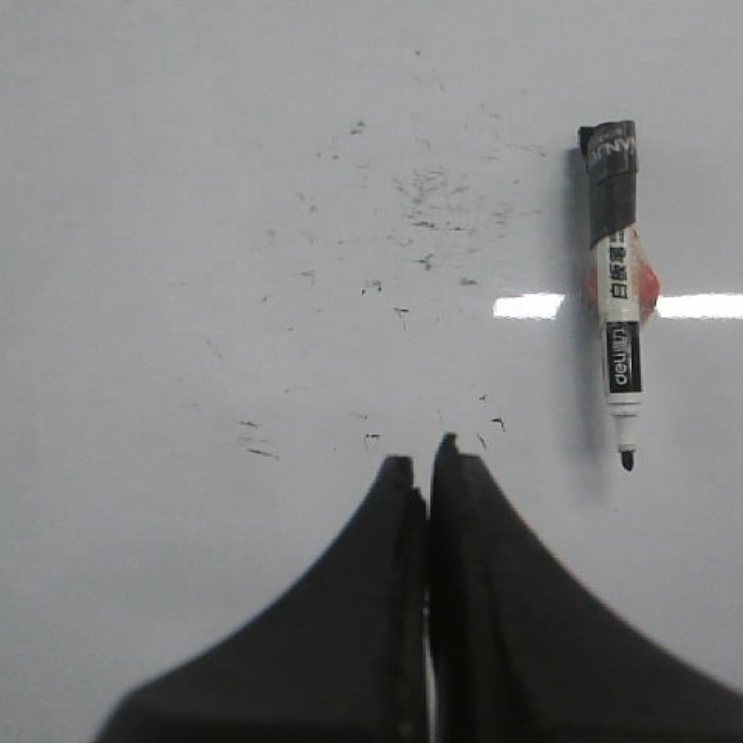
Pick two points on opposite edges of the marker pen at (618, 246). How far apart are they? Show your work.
True size ≈ 12.1 cm
Endpoints: (606, 123), (636, 423)
Size in the image = √((636 − 606)² + (423 − 123)²) = 301 px
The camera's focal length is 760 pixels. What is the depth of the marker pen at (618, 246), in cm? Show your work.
Distance = focal length × true size / size in the image = 760 × 12.1 / 301 = 30.6 cm
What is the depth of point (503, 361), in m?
0.325
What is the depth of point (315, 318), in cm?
32.7
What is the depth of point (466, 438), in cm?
32.4
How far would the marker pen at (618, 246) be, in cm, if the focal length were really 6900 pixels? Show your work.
Distance = focal length × true size / size in the image = 6900 × 12.1 / 301 = 277.4 cm
